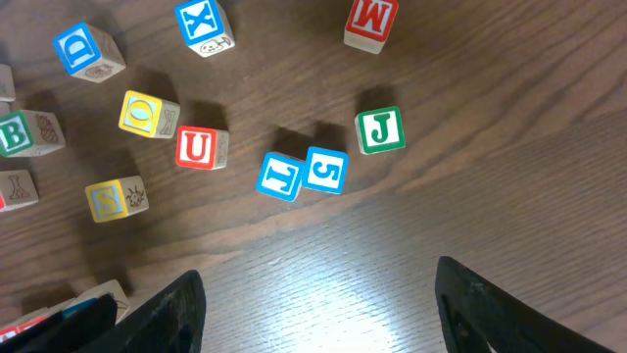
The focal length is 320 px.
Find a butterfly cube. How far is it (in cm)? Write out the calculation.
Position in the image: (116, 196)
Opposite edges: (112, 180), (122, 218)
Size in pixels = sqrt((122 - 112)**2 + (218 - 180)**2) = 39 px
Physical size ~ 3.0 cm
Distance = focal length * physical size / size in pixels = 320 * 3.0 / 39 = 24.6 cm
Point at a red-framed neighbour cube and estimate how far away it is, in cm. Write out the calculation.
Position in the image: (201, 142)
Opposite edges: (177, 146), (227, 150)
Size in pixels = sqrt((227 - 177)**2 + (150 - 146)**2) = 50 px
Physical size ~ 3.7 cm
Distance = focal length * physical size / size in pixels = 320 * 3.7 / 50 = 23.7 cm
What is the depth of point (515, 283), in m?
0.262
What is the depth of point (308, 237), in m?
0.271
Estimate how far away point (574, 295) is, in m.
0.260
